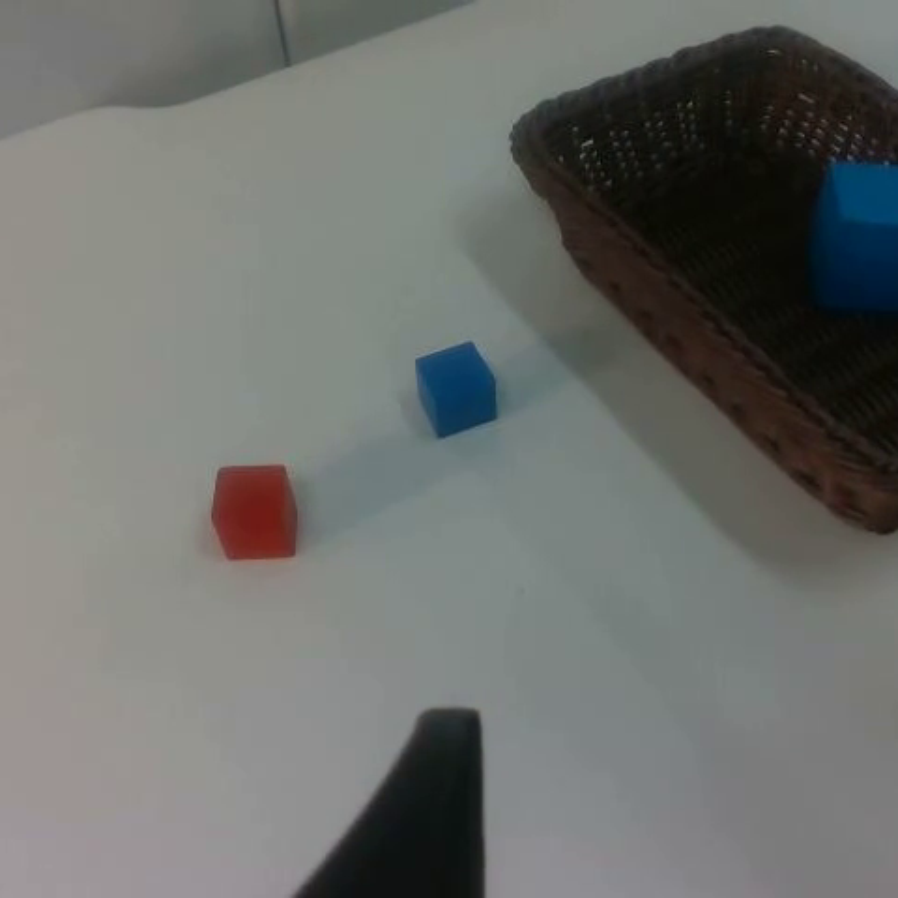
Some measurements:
(1) Suppose the picture is reflected across a vertical line. Would the small blue block at 457,384 then sit to the left or right of the blue cube at 882,223?
Solution: right
(2) Which side of the blue cube at 882,223, left or right in the camera view, faces away from the small blue block at 457,384?
Solution: right
(3) Sorting detections by x ascending, would the basket at 678,169 come before or after an object sitting exactly at the image centre?
Solution: after
